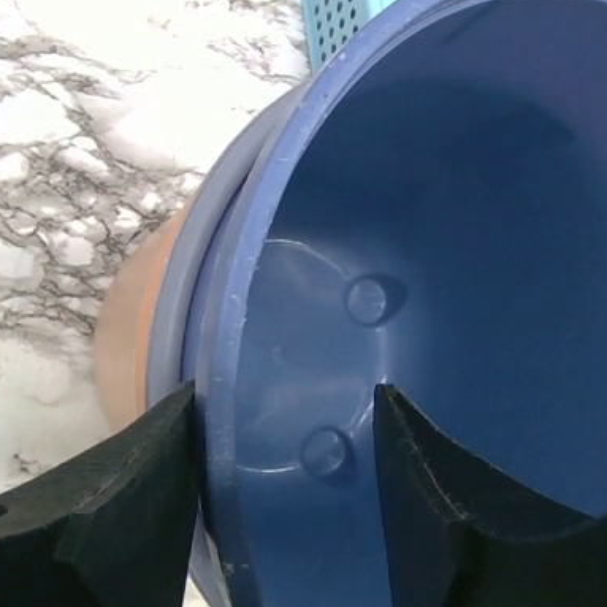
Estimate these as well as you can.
(1) gripper has to go right for the round blue plastic bucket seen at (528, 211)?
a) No
b) Yes
Solution: b
(2) How much reach is still needed along the approach axis to get level with the round blue plastic bucket seen at (528, 211)?
a) 3.3 centimeters
b) 6.5 centimeters
c) 1.6 centimeters
d) 13.0 centimeters
Solution: d
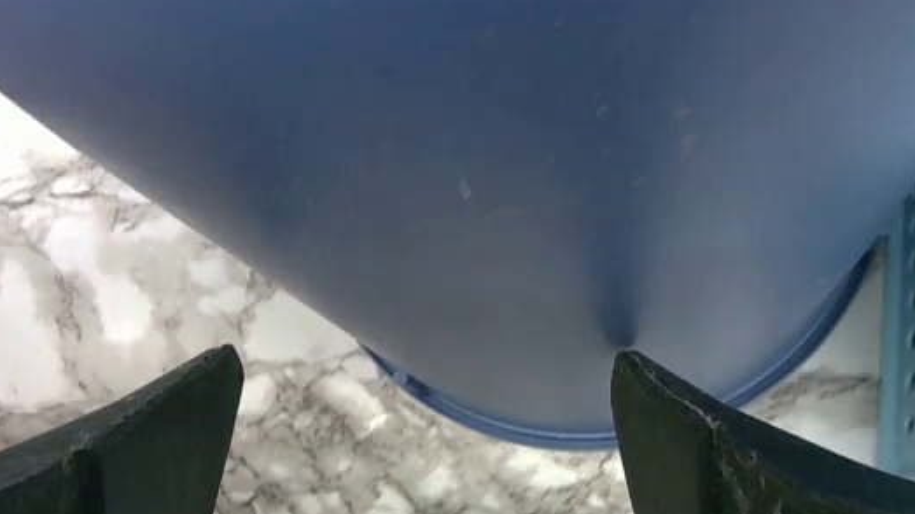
(3) gripper has to go right for the round blue plastic bucket seen at (537, 112)?
a) Yes
b) No
Solution: a
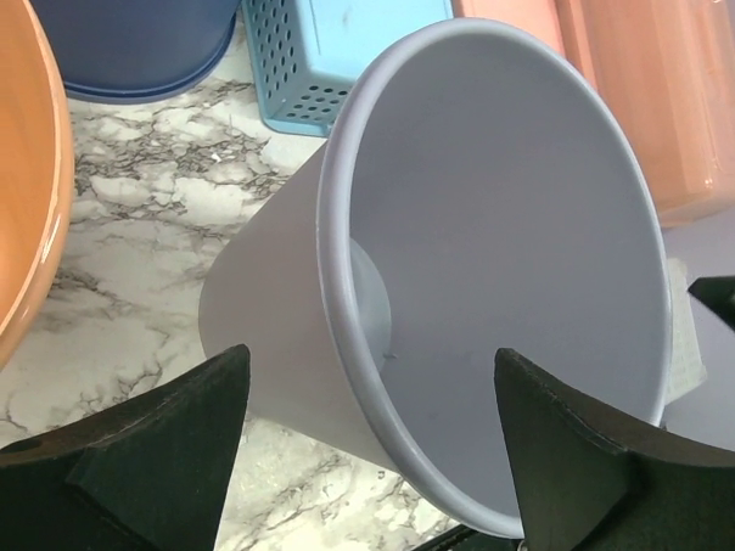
(4) gripper has to go right for the round blue plastic bucket seen at (123, 51)?
a) No
b) Yes
Solution: a
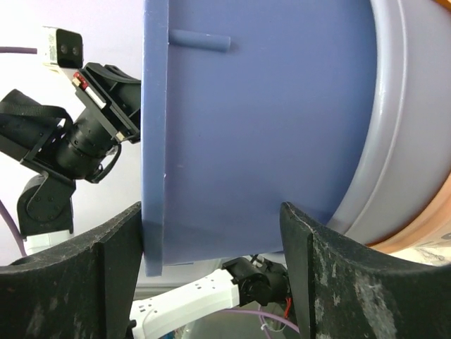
(5) gripper has to go right for the round blue plastic bucket seen at (258, 87)?
a) No
b) Yes
Solution: b
